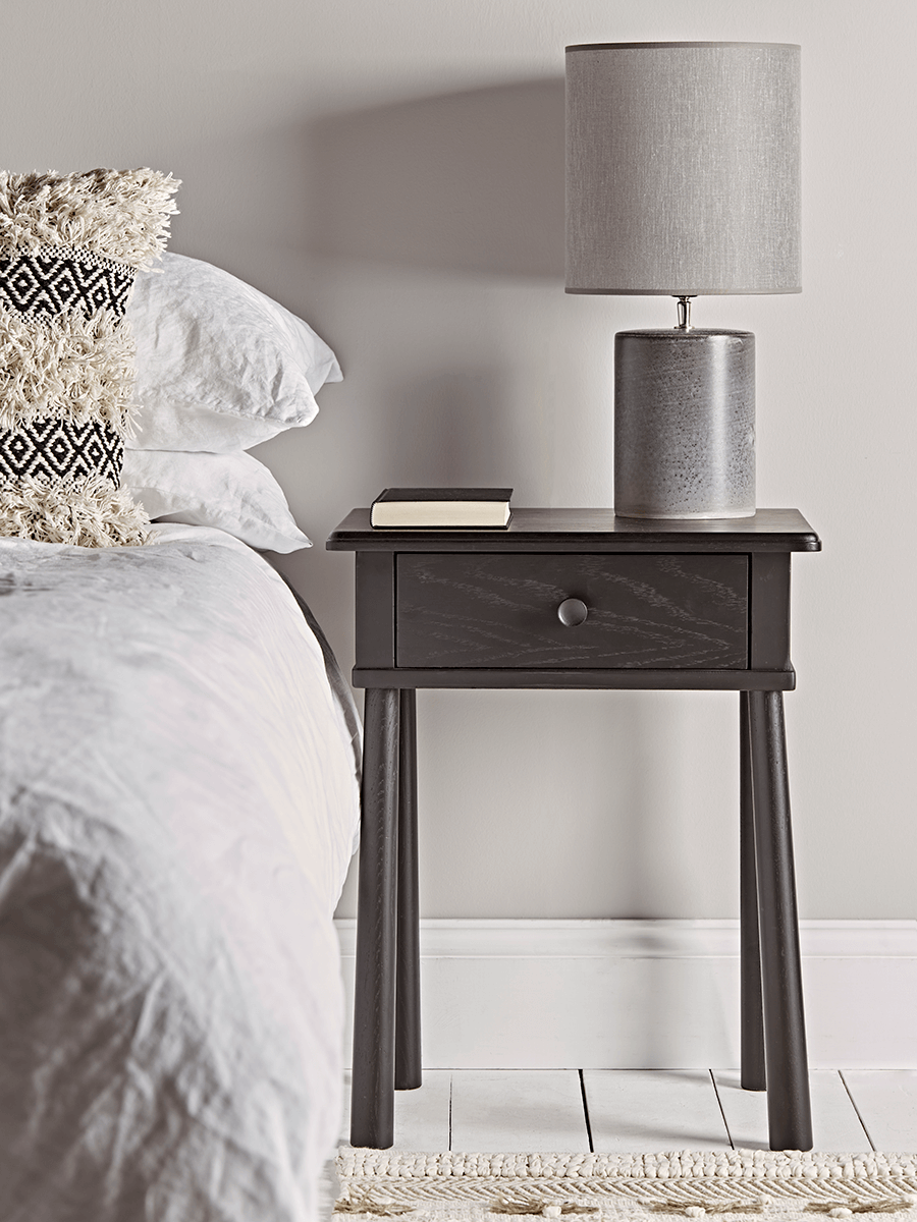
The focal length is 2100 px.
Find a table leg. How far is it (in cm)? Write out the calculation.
Pixel: (375, 927)
Edges: (372, 1147), (383, 688)
Apparent span = sqrt((383 - 372)**2 + (1147 - 688)**2) = 459 px
Actual span ~ 47.6 cm
Distance = focal length * actual span / apparent span = 2100 * 47.6 / 459 = 217.8 cm
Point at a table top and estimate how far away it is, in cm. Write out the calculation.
Pixel: (589, 533)
Edges: (329, 537), (813, 533)
Apparent span = sqrt((813 - 329)**2 + (537 - 533)**2) = 484 px
Actual span ~ 49.1 cm
Distance = focal length * actual span / apparent span = 2100 * 49.1 / 484 = 213.0 cm
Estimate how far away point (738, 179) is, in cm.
209.4
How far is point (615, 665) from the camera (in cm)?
214.3
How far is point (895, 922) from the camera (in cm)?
248.5
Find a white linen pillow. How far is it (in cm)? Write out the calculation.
Pixel: (220, 359)
Edges: (129, 303), (313, 418)
Apparent span = sqrt((313 - 129)**2 + (418 - 303)**2) = 217 px
Actual span ~ 22.6 cm
Distance = focal length * actual span / apparent span = 2100 * 22.6 / 217 = 218.7 cm
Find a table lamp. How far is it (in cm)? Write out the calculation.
Pixel: (684, 240)
Edges: (680, 43), (687, 515)
Apparent span = sqrt((687 - 680)**2 + (515 - 43)**2) = 472 px
Actual span ~ 47.6 cm
Distance = focal length * actual span / apparent span = 2100 * 47.6 / 472 = 211.8 cm
